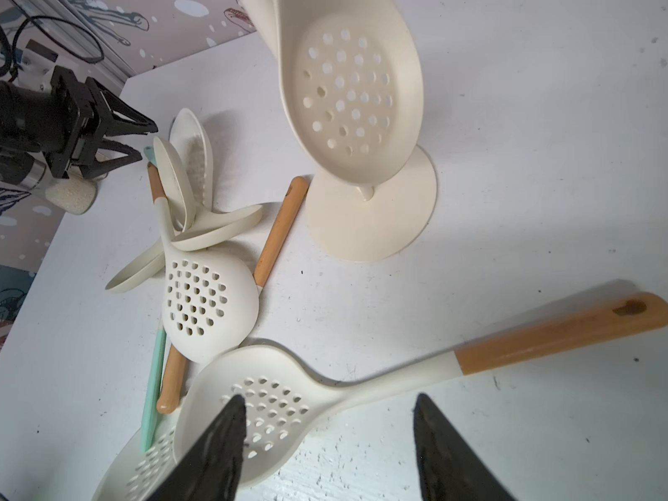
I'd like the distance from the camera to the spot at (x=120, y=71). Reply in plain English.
Seen from the camera, the spot at (x=120, y=71) lies at a depth of 645 mm.
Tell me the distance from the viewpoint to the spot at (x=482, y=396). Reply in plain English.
In camera coordinates, the spot at (x=482, y=396) has a depth of 211 mm.
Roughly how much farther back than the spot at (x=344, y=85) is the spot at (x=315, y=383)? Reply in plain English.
With the spot at (x=344, y=85) set to zero depth, the spot at (x=315, y=383) sits at 82 mm.
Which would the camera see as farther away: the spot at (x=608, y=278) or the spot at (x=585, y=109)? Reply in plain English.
Of the spot at (x=608, y=278) and the spot at (x=585, y=109), the one farther from the camera is the spot at (x=585, y=109).
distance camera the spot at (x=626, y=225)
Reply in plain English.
The estimated depth of the spot at (x=626, y=225) from the camera is 213 mm.
